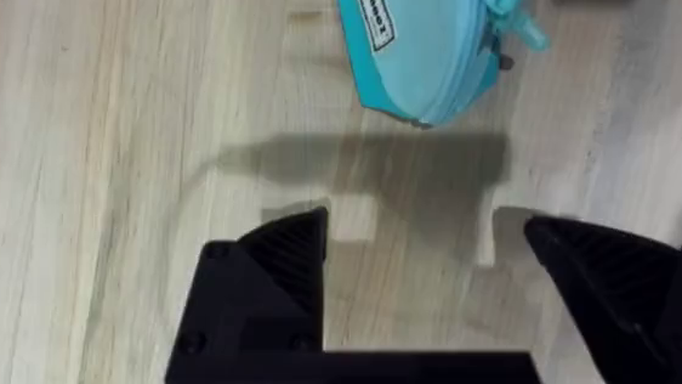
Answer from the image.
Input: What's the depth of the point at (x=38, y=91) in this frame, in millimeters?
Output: The camera is 270 mm from the point at (x=38, y=91).
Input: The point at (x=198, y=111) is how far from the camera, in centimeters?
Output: 26.5 cm.
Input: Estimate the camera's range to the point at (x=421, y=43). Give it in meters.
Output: Approximately 0.194 m.
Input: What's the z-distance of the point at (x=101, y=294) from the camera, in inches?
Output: 10.8 in or so.
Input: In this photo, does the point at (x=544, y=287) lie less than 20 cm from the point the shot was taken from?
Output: no
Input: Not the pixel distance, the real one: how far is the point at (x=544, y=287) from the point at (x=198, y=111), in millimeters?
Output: Roughly 228 mm.
